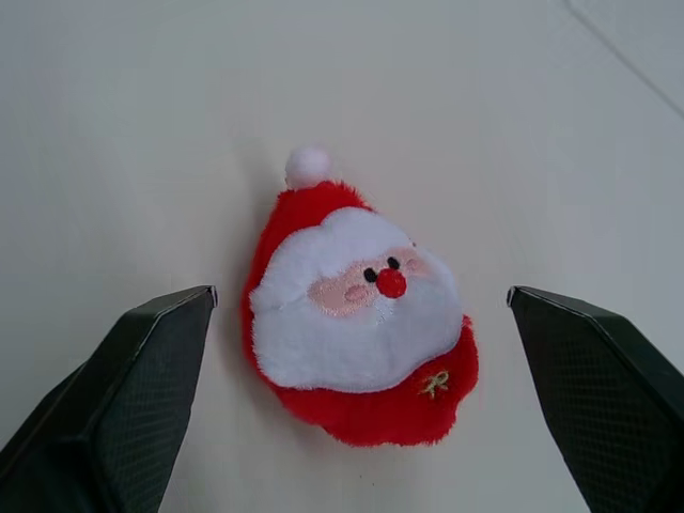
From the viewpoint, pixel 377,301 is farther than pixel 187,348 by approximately 3 centimeters.
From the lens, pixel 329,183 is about 14 centimeters away.
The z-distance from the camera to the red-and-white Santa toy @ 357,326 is 11 centimeters.
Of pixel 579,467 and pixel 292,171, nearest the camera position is pixel 579,467.
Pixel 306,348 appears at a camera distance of 11 centimeters.
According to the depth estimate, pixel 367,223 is 13 centimeters from the camera.
